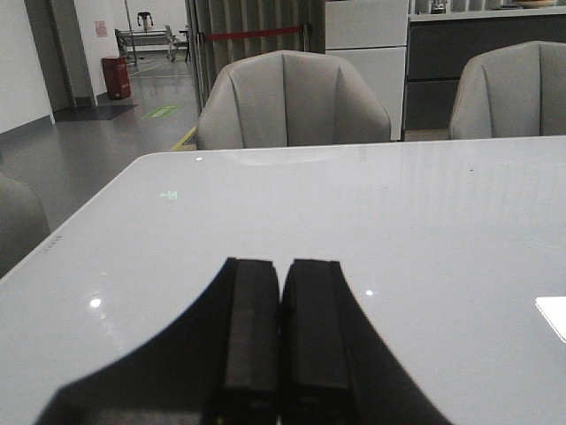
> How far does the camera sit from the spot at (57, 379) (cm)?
34.6cm
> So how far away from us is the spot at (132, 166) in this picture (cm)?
85.2cm
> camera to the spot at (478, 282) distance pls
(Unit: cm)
43.3cm
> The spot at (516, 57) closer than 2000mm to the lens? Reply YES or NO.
YES
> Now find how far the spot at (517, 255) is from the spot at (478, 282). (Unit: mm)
78mm
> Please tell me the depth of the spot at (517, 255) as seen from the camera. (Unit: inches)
18.7in
